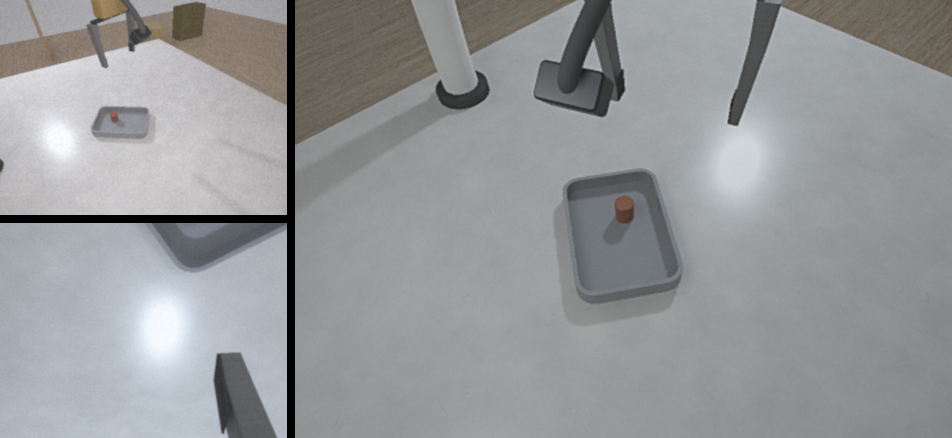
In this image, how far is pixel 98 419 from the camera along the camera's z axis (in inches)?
23.75

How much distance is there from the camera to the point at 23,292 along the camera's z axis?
0.404 meters

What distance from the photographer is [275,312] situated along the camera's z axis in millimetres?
394

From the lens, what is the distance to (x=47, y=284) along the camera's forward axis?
0.393 meters

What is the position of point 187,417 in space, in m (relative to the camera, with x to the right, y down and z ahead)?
(0.078, 0.152, 0.578)

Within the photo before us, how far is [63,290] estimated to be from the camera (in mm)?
398

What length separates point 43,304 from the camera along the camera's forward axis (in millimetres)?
417

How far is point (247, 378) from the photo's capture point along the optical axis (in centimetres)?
12.4

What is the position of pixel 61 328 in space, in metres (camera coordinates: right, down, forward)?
(-0.108, -0.003, 0.445)

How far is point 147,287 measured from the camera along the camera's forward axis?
383 millimetres

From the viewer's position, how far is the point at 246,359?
460 millimetres

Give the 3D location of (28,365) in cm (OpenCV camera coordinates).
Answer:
(-17.2, 5.2, 50.7)
